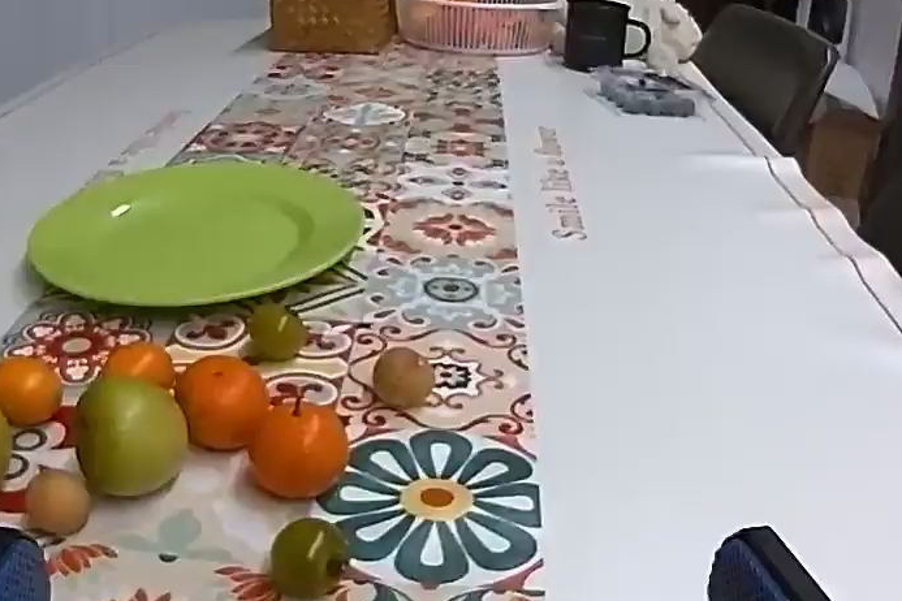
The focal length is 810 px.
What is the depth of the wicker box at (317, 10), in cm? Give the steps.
Actual size ≈ 17.1 cm
Opposite edges: (271, 10), (393, 10)
Size in pixels = 393 - 271 = 122 px
Distance from the camera = focal length · actual size / size in pixels = 810 · 17.1 / 122 = 113.5 cm
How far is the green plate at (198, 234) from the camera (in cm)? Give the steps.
Actual size ≈ 21.9 cm
Opposite edges: (30, 262), (359, 207)
Size in pixels = √((359 - 30)² + (262 - 207)²) = 334 px
Distance from the camera = focal length · actual size / size in pixels = 810 · 21.9 / 334 = 53.1 cm
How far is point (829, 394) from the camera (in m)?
0.389
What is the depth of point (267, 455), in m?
0.310
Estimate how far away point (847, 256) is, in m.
0.542
